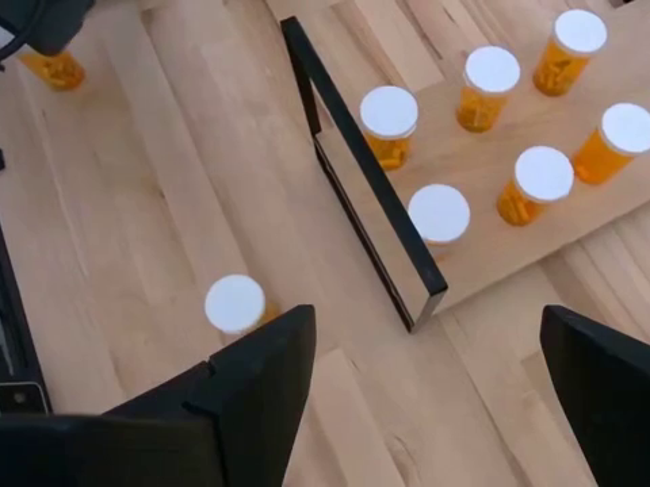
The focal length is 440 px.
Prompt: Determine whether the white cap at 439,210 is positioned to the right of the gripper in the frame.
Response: yep

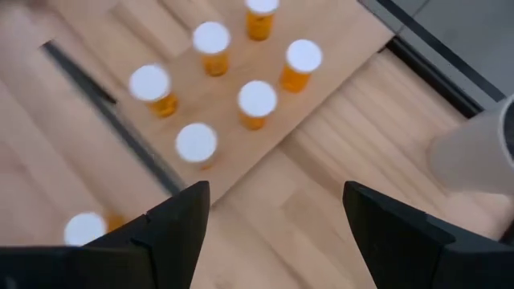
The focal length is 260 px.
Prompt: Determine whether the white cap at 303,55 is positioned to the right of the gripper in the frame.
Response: yep

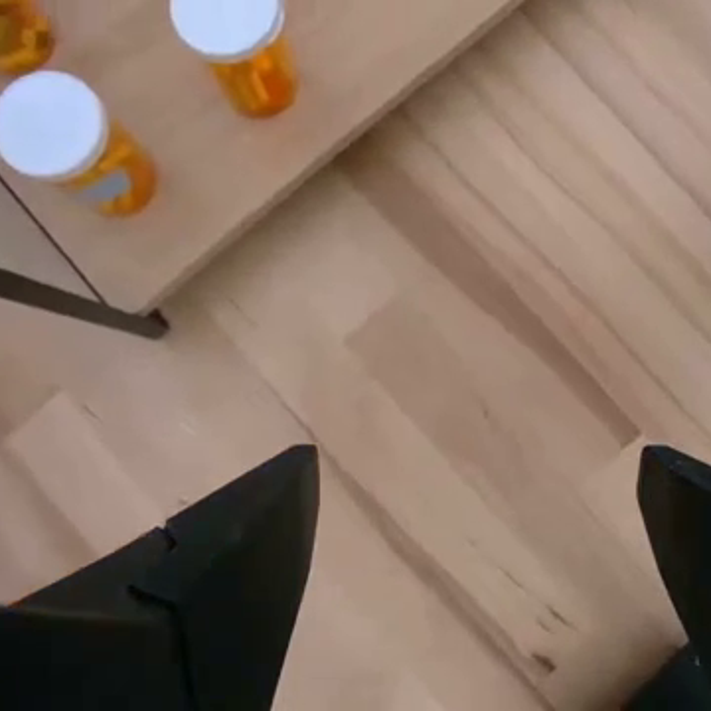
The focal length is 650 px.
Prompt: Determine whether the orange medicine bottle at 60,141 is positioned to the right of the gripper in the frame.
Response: nope

